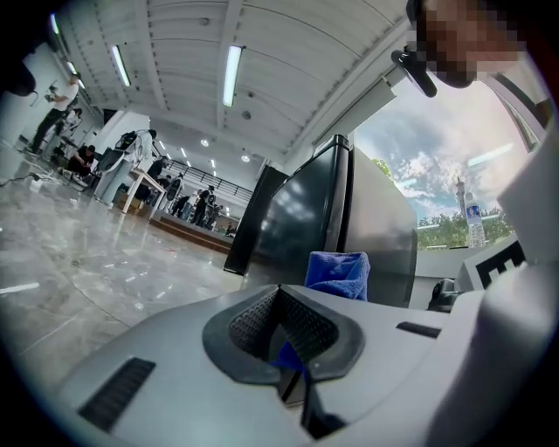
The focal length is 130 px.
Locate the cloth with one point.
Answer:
[340, 271]

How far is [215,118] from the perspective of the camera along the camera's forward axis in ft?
8.95

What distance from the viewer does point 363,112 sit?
4.031 ft

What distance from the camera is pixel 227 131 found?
119.82 inches

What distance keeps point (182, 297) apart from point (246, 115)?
2996 millimetres

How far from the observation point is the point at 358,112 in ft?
4.42

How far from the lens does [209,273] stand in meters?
0.79

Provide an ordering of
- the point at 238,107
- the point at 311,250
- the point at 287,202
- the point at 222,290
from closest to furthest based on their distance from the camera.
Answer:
the point at 311,250 → the point at 287,202 → the point at 222,290 → the point at 238,107

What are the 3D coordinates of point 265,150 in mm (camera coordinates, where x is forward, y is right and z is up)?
(3404, -345, 1955)

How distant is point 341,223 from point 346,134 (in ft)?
6.47

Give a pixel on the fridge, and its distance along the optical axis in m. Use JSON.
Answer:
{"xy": [348, 219], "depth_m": 0.178}

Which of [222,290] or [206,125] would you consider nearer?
[222,290]

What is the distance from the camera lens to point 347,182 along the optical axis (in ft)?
0.64

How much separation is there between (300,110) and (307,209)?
2.97m

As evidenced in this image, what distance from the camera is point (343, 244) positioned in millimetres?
169

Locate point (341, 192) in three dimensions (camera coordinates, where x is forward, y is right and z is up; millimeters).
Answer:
(182, 92, 42)

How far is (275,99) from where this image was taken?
81.34 inches

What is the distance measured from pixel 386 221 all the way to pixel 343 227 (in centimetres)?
13.2
